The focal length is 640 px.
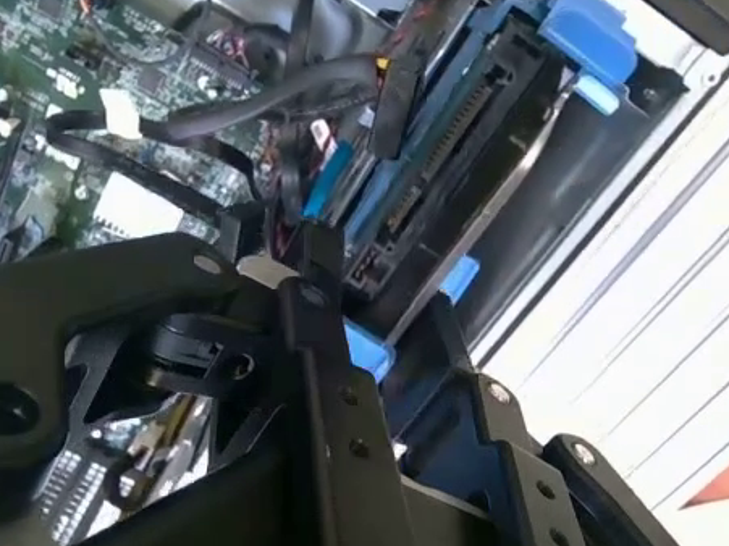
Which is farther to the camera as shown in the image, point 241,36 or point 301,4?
point 241,36

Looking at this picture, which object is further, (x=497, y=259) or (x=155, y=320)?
(x=497, y=259)

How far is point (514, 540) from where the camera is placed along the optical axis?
82mm

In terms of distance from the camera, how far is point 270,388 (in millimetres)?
102

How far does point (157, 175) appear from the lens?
201 mm

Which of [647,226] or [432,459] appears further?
[647,226]

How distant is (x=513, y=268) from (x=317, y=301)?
146mm

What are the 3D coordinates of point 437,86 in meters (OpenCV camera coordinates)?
(0.023, -0.058, 0.204)

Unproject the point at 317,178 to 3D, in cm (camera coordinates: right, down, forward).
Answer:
(-2.1, -4.1, 28.2)

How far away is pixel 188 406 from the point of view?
0.40m

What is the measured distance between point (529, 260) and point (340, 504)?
18.6 cm

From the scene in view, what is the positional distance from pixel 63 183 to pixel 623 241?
0.34 metres

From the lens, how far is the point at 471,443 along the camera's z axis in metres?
0.11

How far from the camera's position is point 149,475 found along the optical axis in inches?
15.70

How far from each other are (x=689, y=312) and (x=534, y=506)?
38.1 centimetres

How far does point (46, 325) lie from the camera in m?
0.07

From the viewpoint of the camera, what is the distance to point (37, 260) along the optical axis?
85 mm
